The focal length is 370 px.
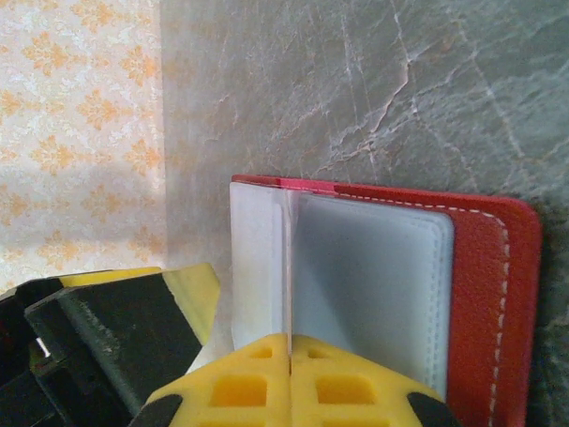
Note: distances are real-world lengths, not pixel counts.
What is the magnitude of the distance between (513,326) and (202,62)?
0.29 meters

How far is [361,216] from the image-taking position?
0.09 meters

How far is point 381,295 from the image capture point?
8.7cm

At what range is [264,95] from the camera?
0.17m

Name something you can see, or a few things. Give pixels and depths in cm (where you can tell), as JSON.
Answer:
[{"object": "open card holder", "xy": [481, 292], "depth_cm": 6.5}, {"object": "thin pale sheet", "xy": [289, 265]}]

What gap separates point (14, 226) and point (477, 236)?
0.64 metres

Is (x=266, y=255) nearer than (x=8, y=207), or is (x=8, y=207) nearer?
(x=266, y=255)

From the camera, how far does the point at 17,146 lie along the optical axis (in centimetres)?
53.1

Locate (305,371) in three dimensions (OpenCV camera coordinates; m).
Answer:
(0.004, 0.031, 0.071)

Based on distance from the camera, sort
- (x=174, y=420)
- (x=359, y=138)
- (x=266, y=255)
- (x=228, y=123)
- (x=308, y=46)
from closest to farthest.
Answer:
(x=174, y=420)
(x=359, y=138)
(x=308, y=46)
(x=266, y=255)
(x=228, y=123)

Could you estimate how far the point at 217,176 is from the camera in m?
0.26

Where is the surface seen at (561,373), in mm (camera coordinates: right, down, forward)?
(43, 25, 56)

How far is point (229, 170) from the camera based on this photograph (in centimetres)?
22.9

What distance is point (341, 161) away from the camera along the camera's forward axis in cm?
11.2

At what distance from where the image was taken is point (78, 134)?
0.56 metres

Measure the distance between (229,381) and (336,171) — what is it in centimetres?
6.9

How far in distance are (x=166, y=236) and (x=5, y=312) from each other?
456mm

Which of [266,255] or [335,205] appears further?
[266,255]
